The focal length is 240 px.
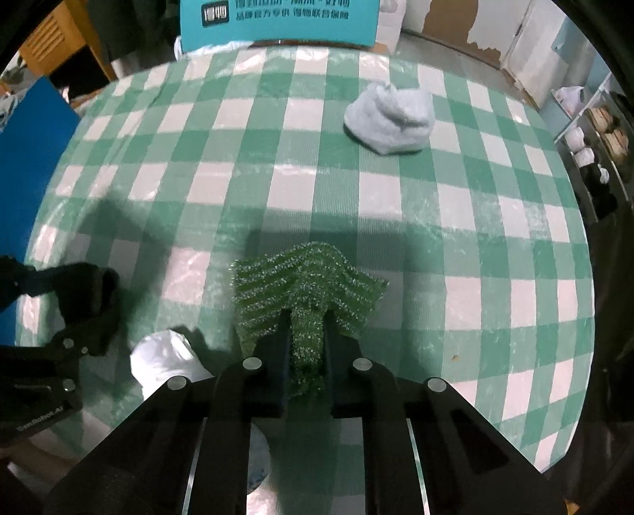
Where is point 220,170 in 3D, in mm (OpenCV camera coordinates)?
(-62, -62, 161)

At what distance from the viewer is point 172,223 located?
0.492ft

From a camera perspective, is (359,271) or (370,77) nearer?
(359,271)

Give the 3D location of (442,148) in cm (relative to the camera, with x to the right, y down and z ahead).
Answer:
(10.9, -8.7, 16.2)

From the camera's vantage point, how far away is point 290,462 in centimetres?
10.4

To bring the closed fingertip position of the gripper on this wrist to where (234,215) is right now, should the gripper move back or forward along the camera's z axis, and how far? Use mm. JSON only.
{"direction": "forward", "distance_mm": 23}

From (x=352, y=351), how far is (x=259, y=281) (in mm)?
62

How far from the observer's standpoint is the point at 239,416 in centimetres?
5.4

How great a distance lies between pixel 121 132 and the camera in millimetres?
169

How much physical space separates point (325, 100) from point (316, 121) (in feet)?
0.084

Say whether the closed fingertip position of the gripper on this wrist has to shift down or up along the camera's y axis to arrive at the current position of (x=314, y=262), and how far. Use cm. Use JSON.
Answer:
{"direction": "up", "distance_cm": 3.3}

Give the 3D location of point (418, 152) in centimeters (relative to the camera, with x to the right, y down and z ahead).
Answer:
(8.5, -8.0, 16.2)

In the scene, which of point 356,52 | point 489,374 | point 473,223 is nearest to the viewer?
point 489,374

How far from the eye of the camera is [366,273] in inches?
5.52

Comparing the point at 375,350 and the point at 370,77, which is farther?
the point at 370,77

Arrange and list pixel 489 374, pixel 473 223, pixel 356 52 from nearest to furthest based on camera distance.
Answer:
pixel 489 374 → pixel 473 223 → pixel 356 52

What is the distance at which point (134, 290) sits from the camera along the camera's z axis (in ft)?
0.444

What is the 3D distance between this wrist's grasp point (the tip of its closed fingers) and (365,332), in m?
0.032

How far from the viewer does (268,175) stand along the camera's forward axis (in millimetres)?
159

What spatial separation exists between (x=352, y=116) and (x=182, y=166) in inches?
5.13

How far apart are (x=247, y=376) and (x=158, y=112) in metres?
0.241

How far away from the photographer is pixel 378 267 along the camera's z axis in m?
0.141

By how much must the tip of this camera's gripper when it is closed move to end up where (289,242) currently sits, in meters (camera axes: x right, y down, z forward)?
(-0.012, -0.045, 0.018)

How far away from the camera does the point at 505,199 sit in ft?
0.483

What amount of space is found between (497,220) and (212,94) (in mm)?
264

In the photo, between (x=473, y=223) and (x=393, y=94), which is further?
(x=473, y=223)

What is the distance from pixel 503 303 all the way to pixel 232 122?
0.808 ft
